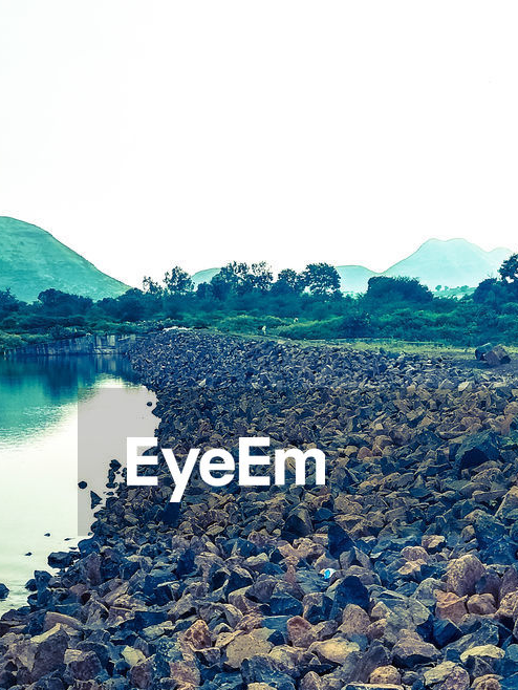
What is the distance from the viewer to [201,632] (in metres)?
6.47

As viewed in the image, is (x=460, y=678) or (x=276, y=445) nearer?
(x=460, y=678)

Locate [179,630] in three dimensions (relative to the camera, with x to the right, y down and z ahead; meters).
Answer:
(-0.66, 2.39, 7.16)

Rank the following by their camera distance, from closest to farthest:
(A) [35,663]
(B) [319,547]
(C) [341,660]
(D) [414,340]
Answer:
(C) [341,660], (A) [35,663], (B) [319,547], (D) [414,340]

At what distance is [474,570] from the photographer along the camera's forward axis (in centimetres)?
640

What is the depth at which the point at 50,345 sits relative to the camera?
252ft

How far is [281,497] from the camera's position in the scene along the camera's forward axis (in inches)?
447

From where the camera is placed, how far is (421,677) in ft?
15.6

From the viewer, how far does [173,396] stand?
32408 mm

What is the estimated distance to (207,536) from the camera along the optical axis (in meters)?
11.3

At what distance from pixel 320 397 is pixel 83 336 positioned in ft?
198

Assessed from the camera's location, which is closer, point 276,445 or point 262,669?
point 262,669

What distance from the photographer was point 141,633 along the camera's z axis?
7.30 m

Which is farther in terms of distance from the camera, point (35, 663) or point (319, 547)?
point (319, 547)

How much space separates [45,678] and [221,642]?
1489 mm

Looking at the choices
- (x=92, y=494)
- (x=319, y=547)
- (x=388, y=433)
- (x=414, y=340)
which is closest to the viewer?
(x=319, y=547)

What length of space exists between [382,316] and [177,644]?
5112 centimetres

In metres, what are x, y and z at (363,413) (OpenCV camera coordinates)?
(2.00, 1.34, 17.04)

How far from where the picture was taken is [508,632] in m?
5.36

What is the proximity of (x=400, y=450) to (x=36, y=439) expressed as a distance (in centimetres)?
1821

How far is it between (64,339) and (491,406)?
67.6 meters

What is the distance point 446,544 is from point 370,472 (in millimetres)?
3832

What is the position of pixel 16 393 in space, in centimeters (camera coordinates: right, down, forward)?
(-1253, 253, 4519)
